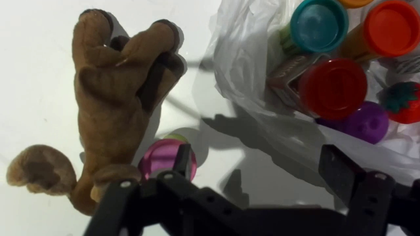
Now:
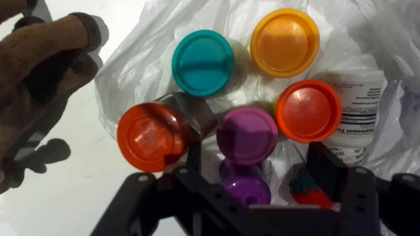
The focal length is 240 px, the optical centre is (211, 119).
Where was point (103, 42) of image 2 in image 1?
[181, 42]
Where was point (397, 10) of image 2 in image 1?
out of view
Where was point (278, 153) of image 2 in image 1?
hidden
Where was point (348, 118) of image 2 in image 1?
out of view
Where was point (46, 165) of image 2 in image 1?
hidden
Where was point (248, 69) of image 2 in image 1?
hidden
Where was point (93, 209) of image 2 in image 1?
hidden
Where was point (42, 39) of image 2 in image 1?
[153, 42]
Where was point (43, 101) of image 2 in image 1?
[149, 109]
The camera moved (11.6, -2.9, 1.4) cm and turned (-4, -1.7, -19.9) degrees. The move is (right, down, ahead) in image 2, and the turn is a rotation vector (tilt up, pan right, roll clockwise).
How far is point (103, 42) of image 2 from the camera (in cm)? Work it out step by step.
In image 1: (181, 42)
Lens distortion: small
With the camera's turn undone = (181, 42) rotated by (4, 1.7, 19.9) degrees = (219, 19)
Shift in x = 219 - 103 = 116 px
Pixels from centre = 219 - 211 = 8 px
Depth = (focal length × move right - pixels from centre × move ahead) / shift = (240 × 11.6 - 8 × 1.4) / 116 = (2784 - 11.2) / 116 = 2772.8 / 116 = 23.9 cm
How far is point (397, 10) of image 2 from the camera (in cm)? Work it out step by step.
In image 1: out of view, so can't triangulate
Estimated depth ≈ 18.5 cm
